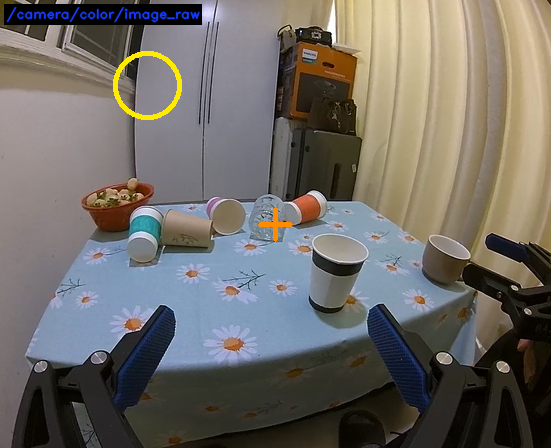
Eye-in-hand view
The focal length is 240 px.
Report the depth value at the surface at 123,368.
~5.8 cm
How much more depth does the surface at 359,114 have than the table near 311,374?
~113.4 cm
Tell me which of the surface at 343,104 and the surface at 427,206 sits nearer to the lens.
the surface at 427,206
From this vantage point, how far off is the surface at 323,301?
~30.4 cm
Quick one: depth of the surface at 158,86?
~133.0 cm
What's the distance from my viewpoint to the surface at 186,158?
~160.8 cm
